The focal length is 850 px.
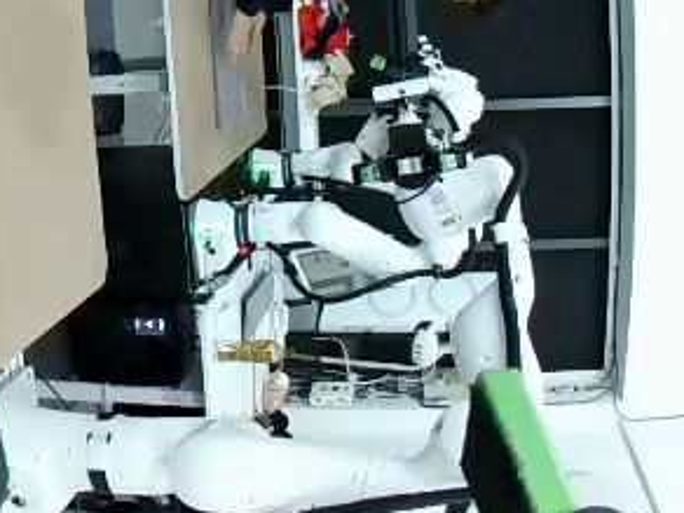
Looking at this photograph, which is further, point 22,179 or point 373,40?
point 373,40

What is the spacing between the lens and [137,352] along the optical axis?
10.721 feet

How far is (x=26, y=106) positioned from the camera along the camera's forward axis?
0.986 meters

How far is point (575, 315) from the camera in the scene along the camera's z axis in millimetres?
5452

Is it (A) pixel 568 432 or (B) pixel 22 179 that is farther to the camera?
(A) pixel 568 432

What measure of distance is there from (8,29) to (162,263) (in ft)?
6.185

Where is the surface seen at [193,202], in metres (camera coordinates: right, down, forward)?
(-0.397, -0.142, 2.244)

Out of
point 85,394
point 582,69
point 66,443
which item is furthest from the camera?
point 582,69

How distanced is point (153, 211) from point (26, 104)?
1.765 metres

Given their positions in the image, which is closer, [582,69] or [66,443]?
[66,443]

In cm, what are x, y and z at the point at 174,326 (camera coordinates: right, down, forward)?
(-63.4, 27.4, 319.3)

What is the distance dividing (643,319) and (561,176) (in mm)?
1045

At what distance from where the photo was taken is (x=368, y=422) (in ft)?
14.988

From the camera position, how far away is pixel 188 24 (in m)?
2.185

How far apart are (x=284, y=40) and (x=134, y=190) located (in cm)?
147.4

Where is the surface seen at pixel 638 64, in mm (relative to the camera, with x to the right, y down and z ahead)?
(1783, -1094, 4755)

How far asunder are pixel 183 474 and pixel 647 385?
4.771m

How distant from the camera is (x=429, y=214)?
48.86 inches

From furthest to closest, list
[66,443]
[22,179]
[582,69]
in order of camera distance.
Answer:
[582,69]
[66,443]
[22,179]

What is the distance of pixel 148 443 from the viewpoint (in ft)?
3.623

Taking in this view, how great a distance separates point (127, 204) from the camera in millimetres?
2770

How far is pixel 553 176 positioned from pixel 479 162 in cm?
418.0

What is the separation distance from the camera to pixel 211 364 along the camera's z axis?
229.6 centimetres
